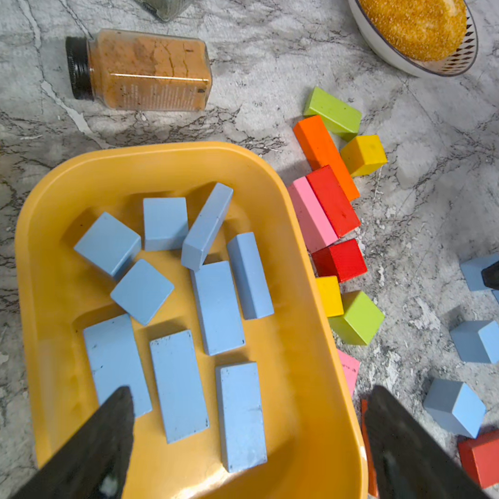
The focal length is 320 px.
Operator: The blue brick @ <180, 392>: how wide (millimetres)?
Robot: 28
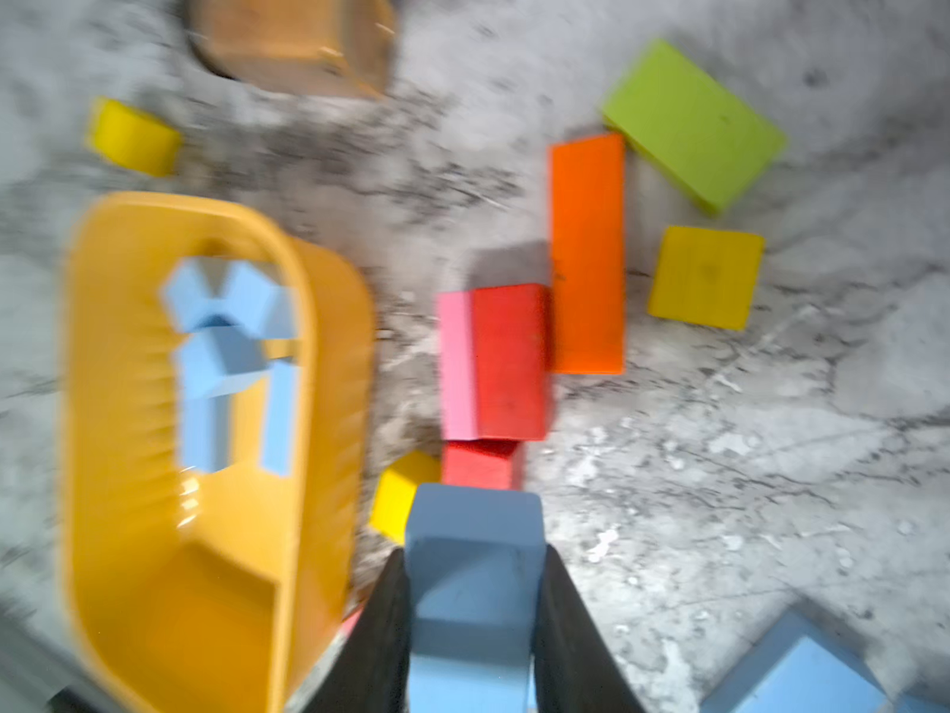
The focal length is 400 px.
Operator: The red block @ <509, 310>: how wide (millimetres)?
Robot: 31
